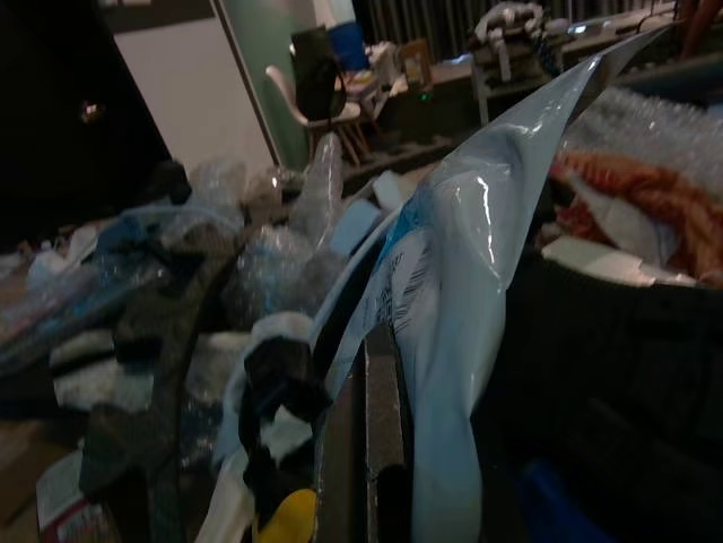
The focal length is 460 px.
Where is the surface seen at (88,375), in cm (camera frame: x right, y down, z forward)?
(-12.7, 5.1, 21.1)

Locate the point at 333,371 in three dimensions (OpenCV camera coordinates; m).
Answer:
(-0.009, 0.033, 0.141)

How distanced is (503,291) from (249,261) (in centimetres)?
19.8

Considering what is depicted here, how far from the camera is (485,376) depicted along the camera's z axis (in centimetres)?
7.0

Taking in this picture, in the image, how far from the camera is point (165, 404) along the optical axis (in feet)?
0.611

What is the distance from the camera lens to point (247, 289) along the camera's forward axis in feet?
0.826

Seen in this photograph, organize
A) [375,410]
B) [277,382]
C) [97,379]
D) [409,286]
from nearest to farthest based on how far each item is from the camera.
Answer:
[375,410] → [409,286] → [277,382] → [97,379]

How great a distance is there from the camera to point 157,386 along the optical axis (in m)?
0.192

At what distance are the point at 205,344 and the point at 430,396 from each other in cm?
19.7

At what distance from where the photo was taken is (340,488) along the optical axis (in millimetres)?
65

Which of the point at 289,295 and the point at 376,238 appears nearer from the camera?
the point at 376,238

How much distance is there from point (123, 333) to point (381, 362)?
0.164m

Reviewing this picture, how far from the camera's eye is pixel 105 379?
21.3 centimetres

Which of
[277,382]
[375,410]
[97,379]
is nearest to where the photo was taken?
[375,410]

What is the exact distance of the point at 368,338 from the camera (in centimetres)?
9.2

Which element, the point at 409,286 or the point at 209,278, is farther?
the point at 209,278

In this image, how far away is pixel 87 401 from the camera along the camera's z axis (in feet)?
0.676

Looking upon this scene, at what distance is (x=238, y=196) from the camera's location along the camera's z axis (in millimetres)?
366

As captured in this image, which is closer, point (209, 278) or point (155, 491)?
point (155, 491)

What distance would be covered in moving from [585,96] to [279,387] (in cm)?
11.4

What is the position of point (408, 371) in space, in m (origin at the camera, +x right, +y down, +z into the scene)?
(0.008, 0.019, 0.082)

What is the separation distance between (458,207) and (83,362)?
199 millimetres
